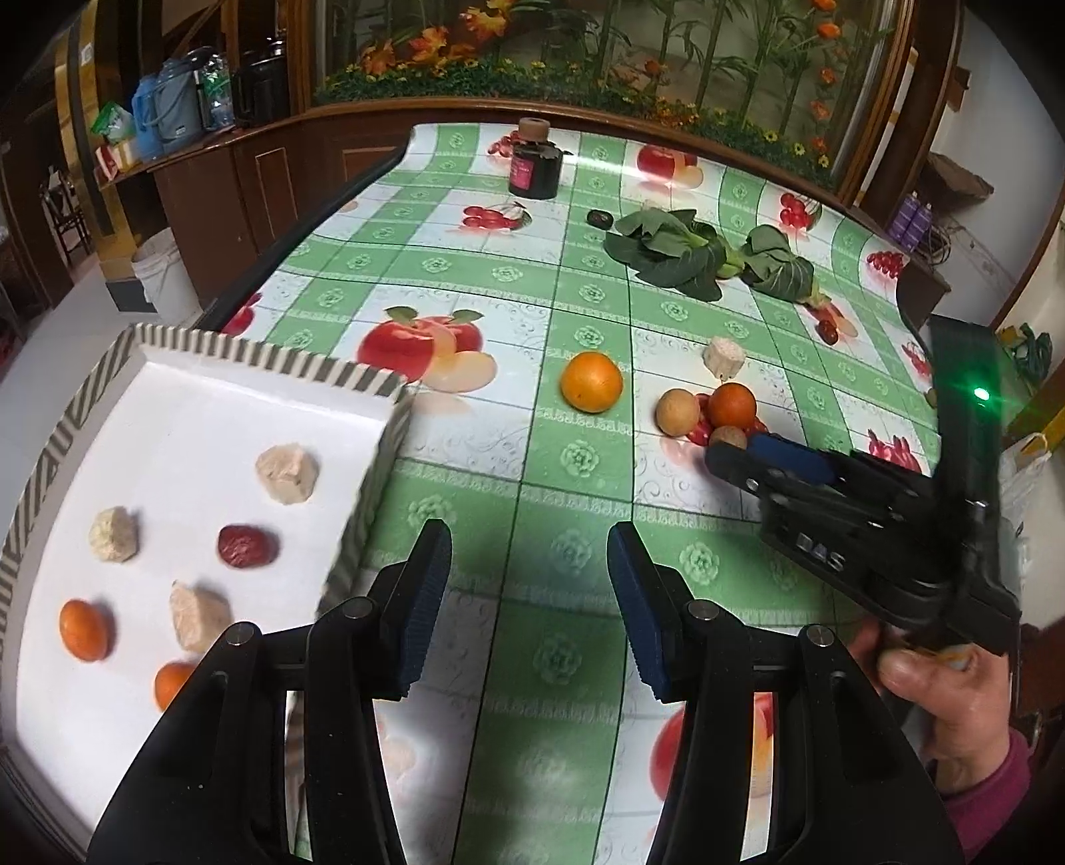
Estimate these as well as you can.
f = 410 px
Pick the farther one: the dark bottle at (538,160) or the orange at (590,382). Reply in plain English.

The dark bottle is further.

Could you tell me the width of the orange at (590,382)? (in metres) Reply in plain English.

Maybe 0.034 metres.

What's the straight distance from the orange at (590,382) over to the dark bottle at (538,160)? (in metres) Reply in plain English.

approx 0.305 metres

